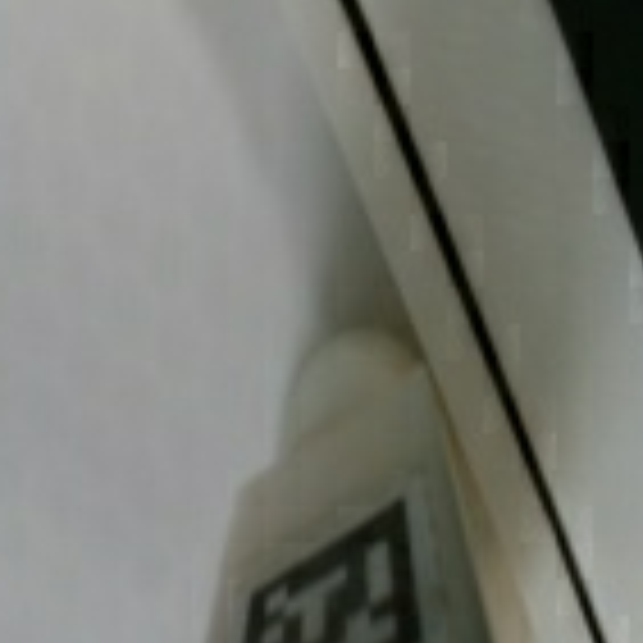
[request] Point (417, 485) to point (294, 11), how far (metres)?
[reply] 0.039 metres
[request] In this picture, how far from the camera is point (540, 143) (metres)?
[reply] 0.098 metres
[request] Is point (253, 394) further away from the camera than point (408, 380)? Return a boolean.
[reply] true
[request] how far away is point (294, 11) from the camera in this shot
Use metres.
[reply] 0.096 metres
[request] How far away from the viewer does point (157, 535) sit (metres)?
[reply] 0.135 metres
